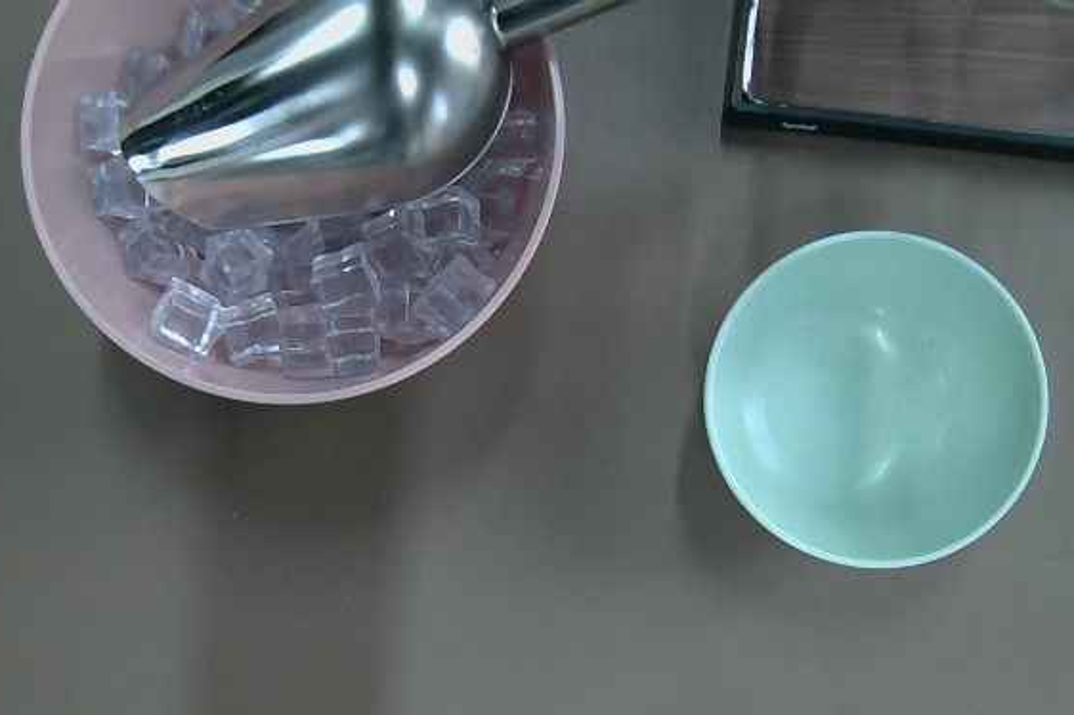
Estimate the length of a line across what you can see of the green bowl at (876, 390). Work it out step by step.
Physical size ≈ 13.6 cm
Edge pixels: (875, 232), (875, 566)
Size in pixels = 566 - 232 = 334 px
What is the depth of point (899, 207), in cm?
41.6
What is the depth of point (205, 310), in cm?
36.2
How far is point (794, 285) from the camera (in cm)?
37.4
